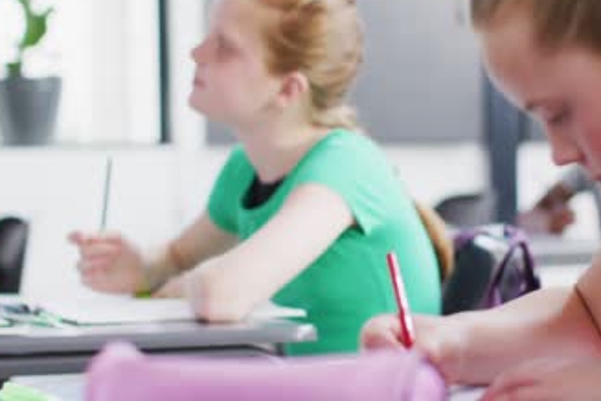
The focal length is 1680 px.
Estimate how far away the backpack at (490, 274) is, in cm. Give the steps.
Edge pixels: (443, 285), (540, 285)
Actual span ~ 14.4 cm
Span in pixels = 540 - 443 = 97 px
Distance = focal length * actual span / span in pixels = 1680 * 14.4 / 97 = 249.4 cm
